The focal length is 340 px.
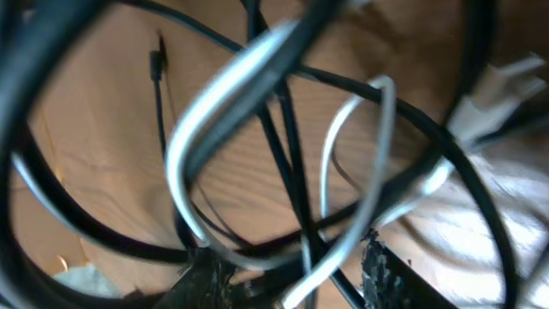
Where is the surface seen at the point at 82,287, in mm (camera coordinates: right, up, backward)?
(-453, -316, -811)

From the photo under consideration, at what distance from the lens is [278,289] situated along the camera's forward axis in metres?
0.113

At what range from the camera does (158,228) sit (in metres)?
0.380

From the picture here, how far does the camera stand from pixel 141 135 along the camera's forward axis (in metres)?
0.346

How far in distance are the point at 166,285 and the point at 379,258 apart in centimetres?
39.1

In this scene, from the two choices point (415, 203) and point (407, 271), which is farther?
point (415, 203)

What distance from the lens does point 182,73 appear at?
25.4 cm

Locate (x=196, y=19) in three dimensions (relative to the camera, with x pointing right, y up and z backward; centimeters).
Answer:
(-5.1, 8.9, -22.2)

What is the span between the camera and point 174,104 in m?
0.275

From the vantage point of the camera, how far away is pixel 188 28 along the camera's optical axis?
232 mm

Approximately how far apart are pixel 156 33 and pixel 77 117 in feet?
1.067

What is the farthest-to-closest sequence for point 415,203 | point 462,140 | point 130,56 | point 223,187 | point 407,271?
point 130,56 > point 223,187 > point 415,203 > point 462,140 > point 407,271

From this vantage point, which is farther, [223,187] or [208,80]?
[223,187]

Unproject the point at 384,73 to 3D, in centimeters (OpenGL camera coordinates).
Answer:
(4.4, 3.2, -13.4)

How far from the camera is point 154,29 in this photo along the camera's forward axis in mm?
268

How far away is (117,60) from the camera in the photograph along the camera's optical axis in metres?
0.341

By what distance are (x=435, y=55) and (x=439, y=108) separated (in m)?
0.019

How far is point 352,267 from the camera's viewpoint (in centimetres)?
17.6

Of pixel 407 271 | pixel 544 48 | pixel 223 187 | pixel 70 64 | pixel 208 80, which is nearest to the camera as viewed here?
pixel 407 271

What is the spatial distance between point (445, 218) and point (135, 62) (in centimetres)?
28.6

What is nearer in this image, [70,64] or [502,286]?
[502,286]

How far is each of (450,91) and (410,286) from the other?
0.079 meters

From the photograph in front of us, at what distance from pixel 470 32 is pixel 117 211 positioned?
493 mm
